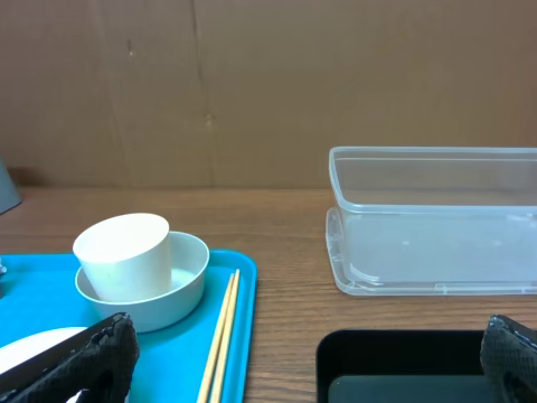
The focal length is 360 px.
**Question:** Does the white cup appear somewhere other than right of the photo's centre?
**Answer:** yes

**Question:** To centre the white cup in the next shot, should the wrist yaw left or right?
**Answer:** left

